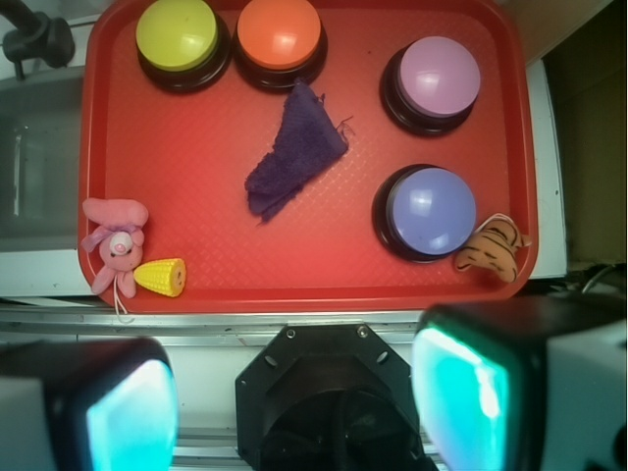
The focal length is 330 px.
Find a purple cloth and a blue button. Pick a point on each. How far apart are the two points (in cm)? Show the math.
Purple cloth: at (292, 151), depth ≈ 28.3 cm
Blue button: at (430, 210), depth ≈ 25.9 cm
Difference across the image ≈ 12.3 cm
Depth difference = 28.3 - 25.9 = 2.4 cm
Total distance = √(difference across the image² + depth difference²) = √(12.3² + 2.4²) = 12.5 cm
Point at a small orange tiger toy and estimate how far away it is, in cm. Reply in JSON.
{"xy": [495, 247], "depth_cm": 26.6}
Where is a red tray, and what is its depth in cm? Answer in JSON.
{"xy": [196, 147], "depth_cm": 29.0}
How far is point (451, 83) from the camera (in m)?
0.26
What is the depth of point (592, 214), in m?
0.28
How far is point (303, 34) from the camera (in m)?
0.27
